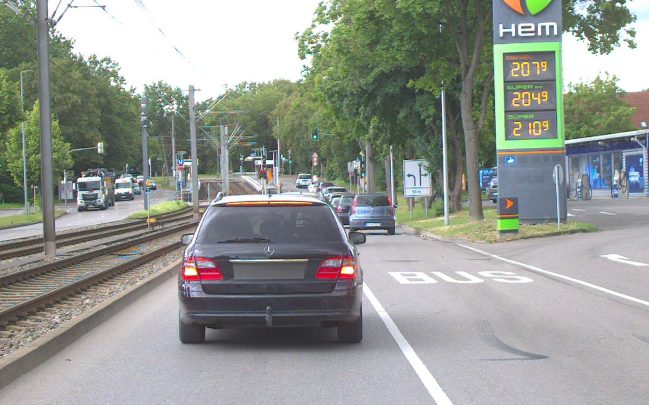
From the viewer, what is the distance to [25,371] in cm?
1266

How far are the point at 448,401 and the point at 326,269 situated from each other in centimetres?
290

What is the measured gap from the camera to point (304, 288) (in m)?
14.5

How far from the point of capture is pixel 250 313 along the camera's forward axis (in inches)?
566

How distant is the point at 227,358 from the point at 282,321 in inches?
34.5

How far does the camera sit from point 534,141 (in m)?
48.6

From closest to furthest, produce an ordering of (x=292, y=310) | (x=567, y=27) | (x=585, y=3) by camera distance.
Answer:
(x=292, y=310), (x=567, y=27), (x=585, y=3)

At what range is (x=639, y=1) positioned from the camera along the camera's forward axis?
53105mm

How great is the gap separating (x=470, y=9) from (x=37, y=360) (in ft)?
144

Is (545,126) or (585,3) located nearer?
(545,126)

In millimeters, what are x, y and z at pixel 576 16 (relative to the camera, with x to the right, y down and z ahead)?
(7584, -5548, 48739)

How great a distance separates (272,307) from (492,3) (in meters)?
39.1

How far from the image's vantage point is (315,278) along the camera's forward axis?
47.5 ft

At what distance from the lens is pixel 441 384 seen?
12875 millimetres

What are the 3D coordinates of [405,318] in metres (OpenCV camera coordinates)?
(0.97, 1.39, 19.42)

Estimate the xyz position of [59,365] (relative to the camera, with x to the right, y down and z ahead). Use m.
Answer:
(-2.32, 1.42, 14.18)

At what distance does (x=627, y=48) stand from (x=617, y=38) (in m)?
0.66

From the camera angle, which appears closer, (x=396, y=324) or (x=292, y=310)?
(x=292, y=310)

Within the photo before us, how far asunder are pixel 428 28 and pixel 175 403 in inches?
1671

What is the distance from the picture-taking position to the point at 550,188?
48559 millimetres

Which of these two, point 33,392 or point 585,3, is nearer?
point 33,392

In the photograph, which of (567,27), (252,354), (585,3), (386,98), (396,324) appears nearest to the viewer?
(252,354)

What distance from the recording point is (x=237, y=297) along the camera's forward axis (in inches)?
568
